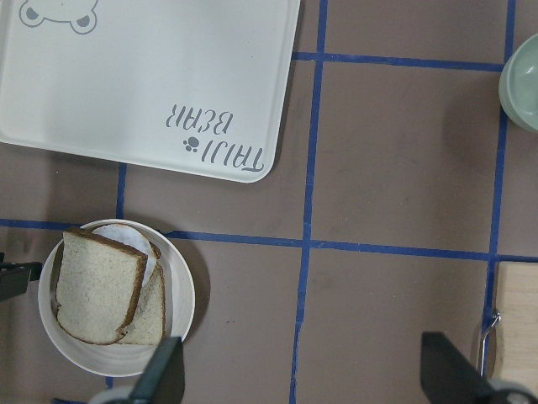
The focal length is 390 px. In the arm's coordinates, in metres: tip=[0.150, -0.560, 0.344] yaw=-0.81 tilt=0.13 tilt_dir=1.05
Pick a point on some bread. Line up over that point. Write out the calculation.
Bread: at (102, 269)
Spot straight below the gripper: (291, 255)
Gap right in the image ≈ -0.227 m
Gap up in the image ≈ -0.009 m
Image right, in the arm's axes = (cos(yaw), sin(yaw)) = (cos(-0.81), sin(-0.81)) = (0.689, -0.724)
Image up, in the arm's axes = (-sin(yaw), cos(yaw)) = (0.724, 0.689)
Move = gap right × image right + gap up × image up = -0.227 × (0.689, -0.724) + (-0.009) × (0.724, 0.689) = (-0.163, 0.158) m
Goal = tip + move = (0.150, -0.560) + (-0.163, 0.158) = (-0.013, -0.402) m
Distance to move = √((-0.163)² + 0.158²) = 0.227 m
Lined up to begin with (within 0.02 m)? 0.227 ≥ 0.02, so no
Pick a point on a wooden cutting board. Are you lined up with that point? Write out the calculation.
Wooden cutting board: at (516, 300)
Spot straight below the gripper: (291, 255)
Gap right in the image ≈ 0.279 m
Gap up in the image ≈ -0.060 m
Image right, in the arm's axes = (cos(yaw), sin(yaw)) = (cos(-0.81), sin(-0.81)) = (0.689, -0.724)
Image up, in the arm's axes = (-sin(yaw), cos(yaw)) = (0.724, 0.689)
Move = gap right × image right + gap up × image up = 0.279 × (0.689, -0.724) + (-0.060) × (0.724, 0.689) = (0.149, -0.243) m
Goal = tip + move = (0.150, -0.560) + (0.149, -0.243) = (0.299, -0.803) m
Distance to move = √(0.149² + (-0.243)²) = 0.285 m
Lined up (within 0.02 m)? 0.285 ≥ 0.02, so no
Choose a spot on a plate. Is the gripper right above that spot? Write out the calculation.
Plate: at (116, 361)
Spot straight below the gripper: (291, 255)
Gap right in the image ≈ -0.231 m
Gap up in the image ≈ -0.135 m
Image right, in the arm's axes = (cos(yaw), sin(yaw)) = (cos(-0.81), sin(-0.81)) = (0.689, -0.724)
Image up, in the arm's axes = (-sin(yaw), cos(yaw)) = (0.724, 0.689)
Move = gap right × image right + gap up × image up = -0.231 × (0.689, -0.724) + (-0.135) × (0.724, 0.689) = (-0.257, 0.074) m
Goal = tip + move = (0.150, -0.560) + (-0.257, 0.074) = (-0.107, -0.486) m
Distance to move = √((-0.257)² + 0.074²) = 0.267 m
Lined up (within 0.02 m)? 0.267 ≥ 0.02, so no
